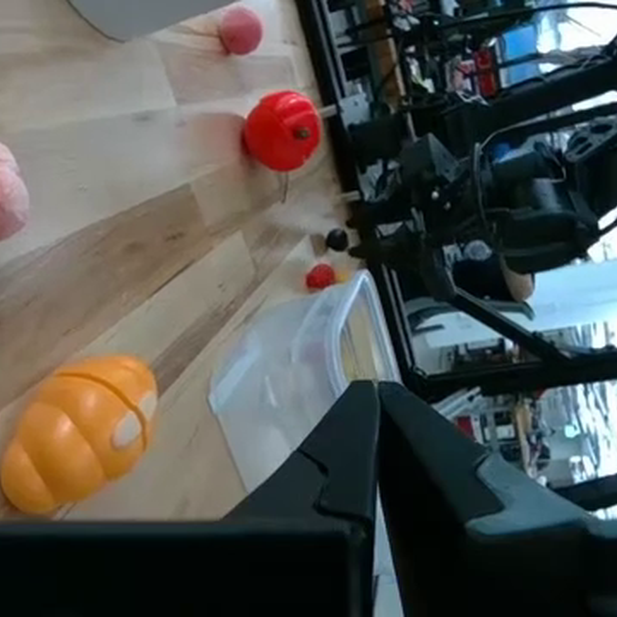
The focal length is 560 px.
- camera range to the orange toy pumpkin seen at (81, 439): 18.8 cm
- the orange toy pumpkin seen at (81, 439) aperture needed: 4.2 cm
